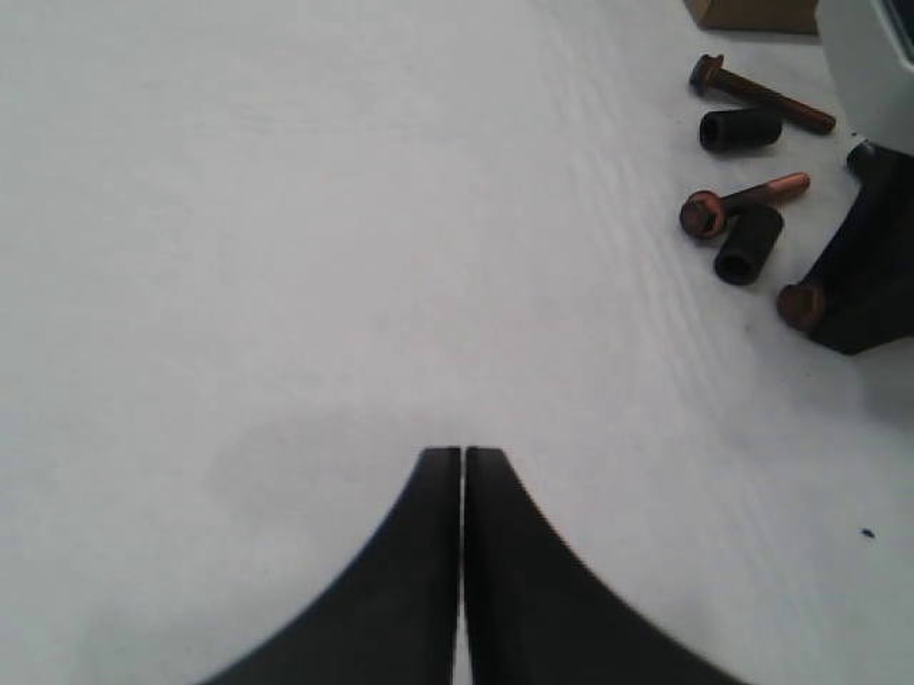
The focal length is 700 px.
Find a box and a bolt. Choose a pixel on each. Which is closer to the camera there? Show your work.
Box: pixel (797, 20), depth ~ 41.3 cm
Bolt: pixel (709, 74), depth ~ 36.4 cm
Compare the depths: 36.4 < 41.3
Closer: bolt
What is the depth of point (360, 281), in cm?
27.6
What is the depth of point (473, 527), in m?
0.095
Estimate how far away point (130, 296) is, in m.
0.258
